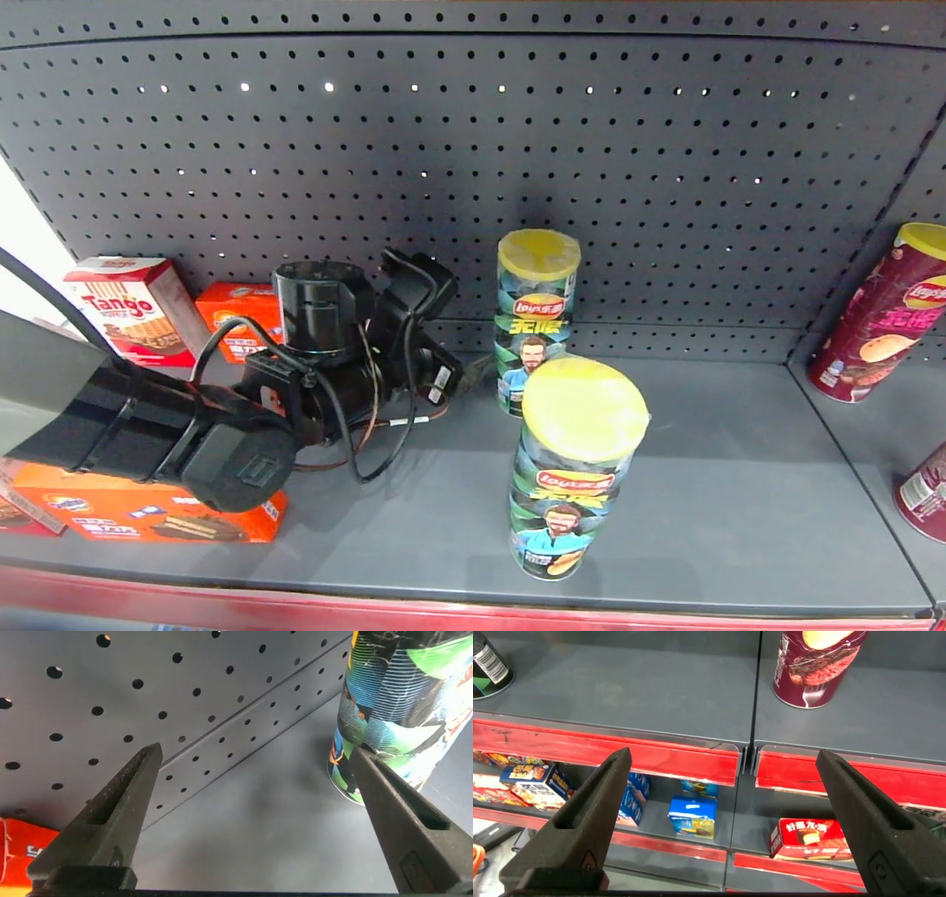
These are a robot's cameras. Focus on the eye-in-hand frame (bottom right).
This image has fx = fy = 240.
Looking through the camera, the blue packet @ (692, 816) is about 50.9 cm away.
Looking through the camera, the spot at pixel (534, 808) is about 69.6 cm away.
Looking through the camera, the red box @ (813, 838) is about 49.4 cm away.
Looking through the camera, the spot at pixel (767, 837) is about 61.2 cm away.
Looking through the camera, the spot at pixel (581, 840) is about 7.3 cm away.
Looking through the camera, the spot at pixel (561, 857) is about 6.5 cm away.
